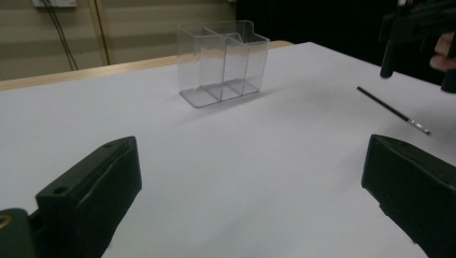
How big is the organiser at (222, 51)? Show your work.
Actual size ~ 13.0 cm
Opposite edges: (177, 66), (264, 61)
Size in the image = sqrt((264 - 177)**2 + (66 - 61)**2) = 87 px
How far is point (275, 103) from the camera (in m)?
0.37
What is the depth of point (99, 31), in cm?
127.5
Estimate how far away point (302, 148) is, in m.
0.28
